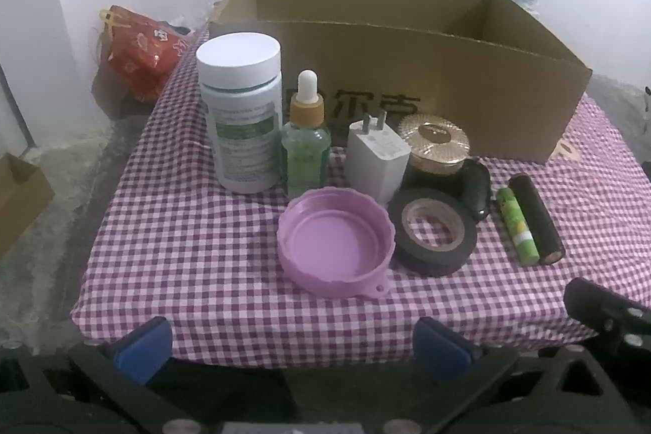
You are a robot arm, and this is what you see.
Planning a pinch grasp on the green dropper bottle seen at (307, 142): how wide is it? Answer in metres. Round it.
0.03
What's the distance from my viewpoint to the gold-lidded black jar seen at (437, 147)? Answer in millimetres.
258
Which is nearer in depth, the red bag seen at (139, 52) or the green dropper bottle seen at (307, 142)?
green dropper bottle
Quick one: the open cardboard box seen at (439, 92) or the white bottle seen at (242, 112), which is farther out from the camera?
open cardboard box
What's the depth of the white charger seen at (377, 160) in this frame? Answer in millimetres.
247
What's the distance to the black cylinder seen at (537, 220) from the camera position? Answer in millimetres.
255
